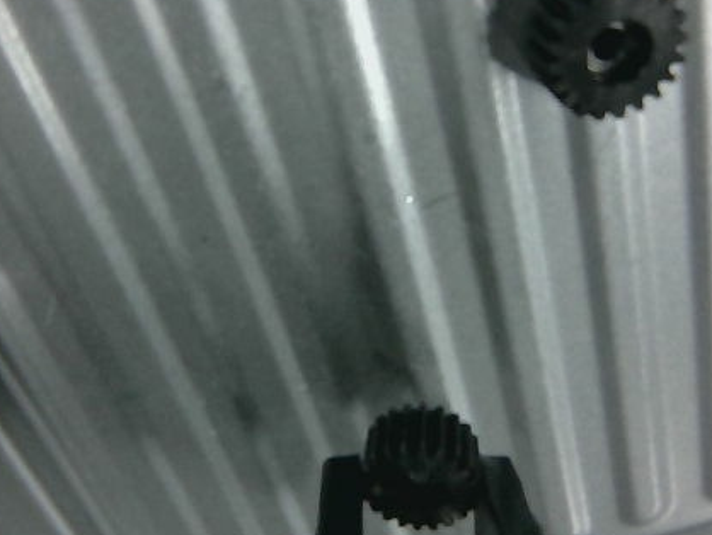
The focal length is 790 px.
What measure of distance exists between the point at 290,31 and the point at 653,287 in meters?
0.085

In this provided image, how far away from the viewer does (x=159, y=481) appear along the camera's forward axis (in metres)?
0.163

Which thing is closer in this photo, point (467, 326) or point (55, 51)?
point (55, 51)

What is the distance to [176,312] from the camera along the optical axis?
0.142 meters

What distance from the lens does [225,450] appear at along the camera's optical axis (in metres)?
0.160

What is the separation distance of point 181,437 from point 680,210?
0.341 ft

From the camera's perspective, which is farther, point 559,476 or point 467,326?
point 559,476

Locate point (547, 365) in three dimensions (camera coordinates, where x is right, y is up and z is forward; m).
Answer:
(0.038, -0.020, 0.159)

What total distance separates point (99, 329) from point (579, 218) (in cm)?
8.8

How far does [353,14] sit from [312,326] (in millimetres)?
58

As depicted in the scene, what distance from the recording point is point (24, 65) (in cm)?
11.5

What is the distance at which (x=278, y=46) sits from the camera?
118mm

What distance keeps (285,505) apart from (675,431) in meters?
0.086

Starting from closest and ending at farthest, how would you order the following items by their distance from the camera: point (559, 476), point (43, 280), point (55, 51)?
point (55, 51), point (43, 280), point (559, 476)

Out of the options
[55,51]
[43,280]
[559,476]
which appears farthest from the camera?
[559,476]

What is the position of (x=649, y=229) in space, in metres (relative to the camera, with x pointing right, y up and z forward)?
(0.054, 0.007, 0.144)

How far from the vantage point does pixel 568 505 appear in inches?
7.16

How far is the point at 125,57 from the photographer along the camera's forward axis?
0.116 m

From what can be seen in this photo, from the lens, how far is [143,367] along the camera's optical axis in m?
0.147

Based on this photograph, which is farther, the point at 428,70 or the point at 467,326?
the point at 467,326

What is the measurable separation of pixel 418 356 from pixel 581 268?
3.5 cm

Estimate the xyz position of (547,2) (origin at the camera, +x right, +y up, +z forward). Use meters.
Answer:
(0.028, 0.039, 0.114)

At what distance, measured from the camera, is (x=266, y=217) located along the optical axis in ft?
0.439
